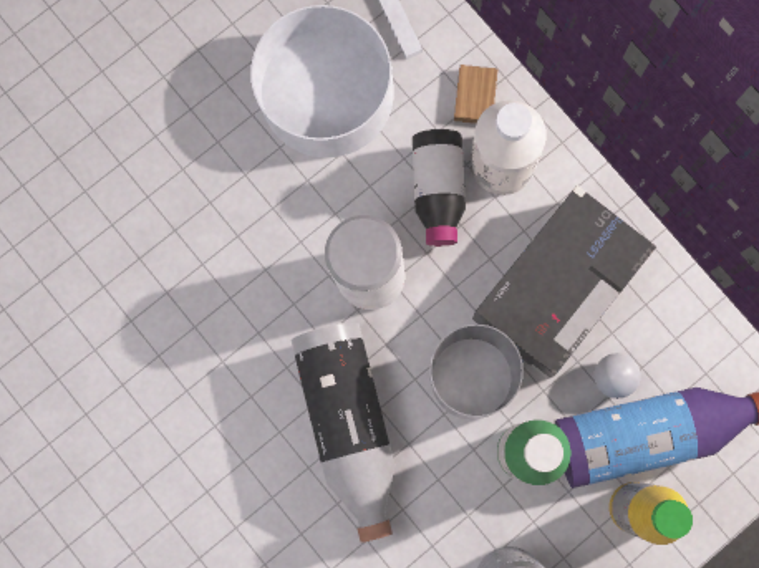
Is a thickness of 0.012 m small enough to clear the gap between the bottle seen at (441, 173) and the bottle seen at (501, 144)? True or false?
false

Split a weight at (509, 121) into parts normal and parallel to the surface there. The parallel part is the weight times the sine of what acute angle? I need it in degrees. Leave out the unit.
1

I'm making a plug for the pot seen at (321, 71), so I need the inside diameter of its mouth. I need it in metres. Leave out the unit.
0.129

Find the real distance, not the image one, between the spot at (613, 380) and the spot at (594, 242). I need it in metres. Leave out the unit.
0.128

